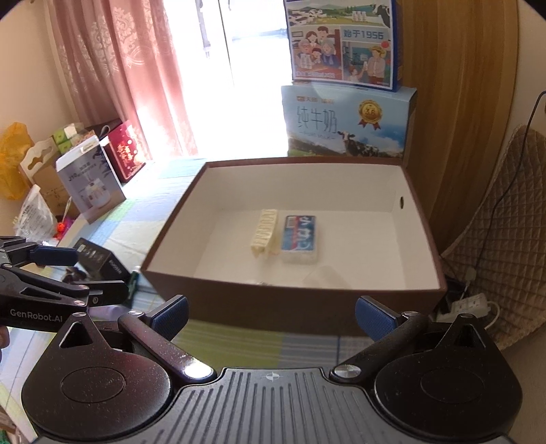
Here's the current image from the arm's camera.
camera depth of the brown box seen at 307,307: 25.9 centimetres
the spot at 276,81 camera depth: 142.5 centimetres
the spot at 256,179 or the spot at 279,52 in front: the spot at 256,179
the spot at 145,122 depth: 145.5 centimetres
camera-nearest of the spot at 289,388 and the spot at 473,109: the spot at 289,388
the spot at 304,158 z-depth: 40.1 centimetres
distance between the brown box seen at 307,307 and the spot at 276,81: 158.5 centimetres
